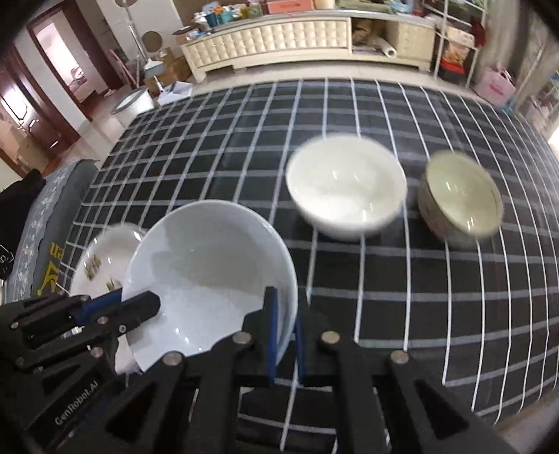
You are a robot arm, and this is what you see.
**Depth reading at the patterned bowl @ (461, 195)? Tell me briefly.**
20.8 cm, roughly.

**checking depth order, the spot at pixel (449, 105) or the smaller white bowl @ (344, 191) nearer the camera? Answer in a sentence.**
The smaller white bowl @ (344, 191) is closest.

**How far from the camera would you say the spot at pixel (312, 342) is? Tell me briefly.**
Roughly 7.9 cm.

**Tell me if the spot at pixel (422, 222) is farther away than the spot at pixel (149, 134).**
nope

**Which lies at the greater depth: the spot at pixel (464, 136) or the spot at pixel (110, 299)? Answer in a sentence.**
The spot at pixel (464, 136) is deeper.

**What's the depth to the spot at pixel (196, 357)? Tell me briefly.**
7.0 cm, roughly.

**Estimate the distance that separates the patterned bowl @ (461, 195) and the smaller white bowl @ (344, 191). Tell me briefly.**
Looks like 15.1 cm.

